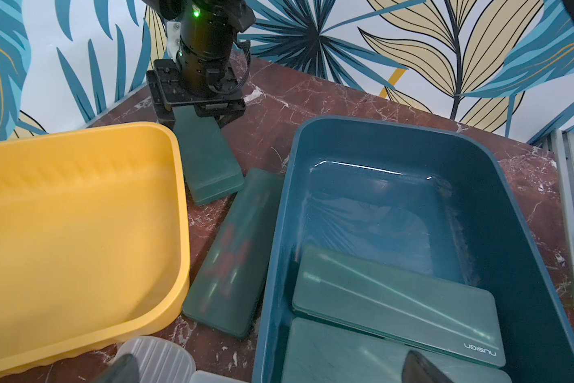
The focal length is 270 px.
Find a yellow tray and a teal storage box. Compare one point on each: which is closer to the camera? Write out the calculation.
Yellow tray: at (36, 234), depth ≈ 33.4 cm
Teal storage box: at (395, 303), depth ≈ 27.3 cm
Compare the depths: 27.3 < 33.4
Answer: teal storage box
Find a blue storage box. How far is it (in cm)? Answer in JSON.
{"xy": [397, 195], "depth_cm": 38.7}
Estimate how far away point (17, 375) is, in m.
0.257
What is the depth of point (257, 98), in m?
0.516
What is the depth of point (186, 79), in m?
0.326
